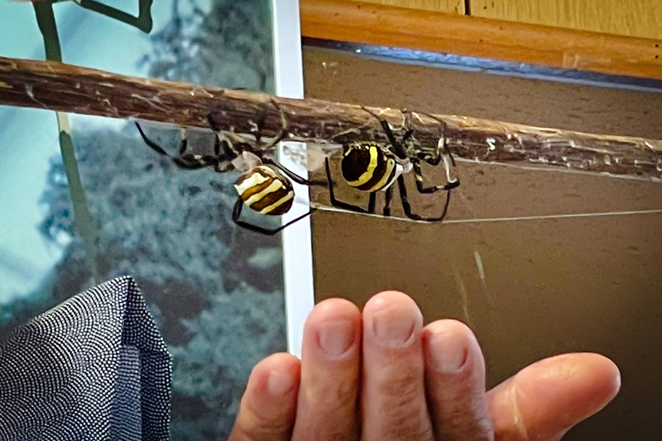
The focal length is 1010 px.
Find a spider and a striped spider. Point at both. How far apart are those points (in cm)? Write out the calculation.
Spider: pixel (254, 179), depth ≈ 31.3 cm
Striped spider: pixel (390, 169), depth ≈ 31.5 cm
Difference in the image plane ≈ 4.3 cm
Depth difference = 31.5 - 31.3 = 0.2 cm
Distance = sqrt(difference in the image plane^2 + depth difference^2) = sqrt(4.3^2 + 0.2^2) = 4.3 cm
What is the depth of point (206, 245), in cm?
40.3
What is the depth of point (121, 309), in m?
0.25
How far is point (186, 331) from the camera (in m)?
0.39
